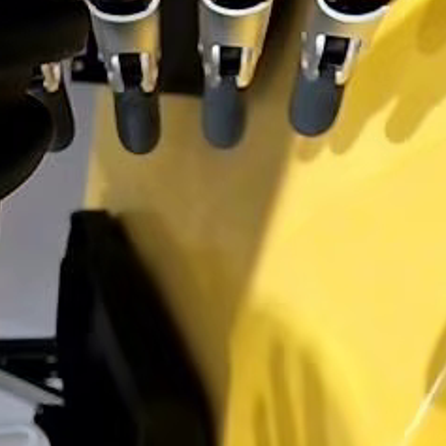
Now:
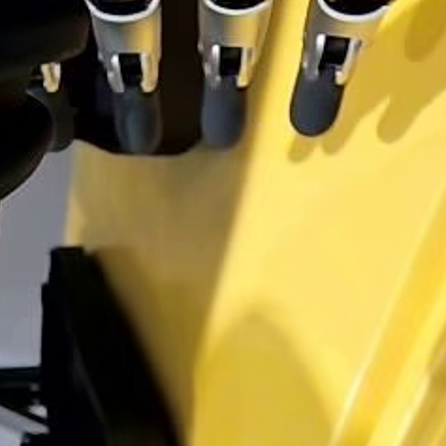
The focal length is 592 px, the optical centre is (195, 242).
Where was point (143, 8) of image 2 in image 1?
on the gripper
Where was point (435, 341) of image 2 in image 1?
out of view
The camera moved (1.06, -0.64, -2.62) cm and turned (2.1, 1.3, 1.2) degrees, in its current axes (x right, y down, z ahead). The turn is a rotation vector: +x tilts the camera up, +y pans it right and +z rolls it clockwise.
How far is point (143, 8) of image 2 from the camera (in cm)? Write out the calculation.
In image 1: it moves with the camera, so can't triangulate
Depth ≈ 13.1 cm
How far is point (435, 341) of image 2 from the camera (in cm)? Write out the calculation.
In image 1: out of view, so can't triangulate
Depth ≈ 14.0 cm
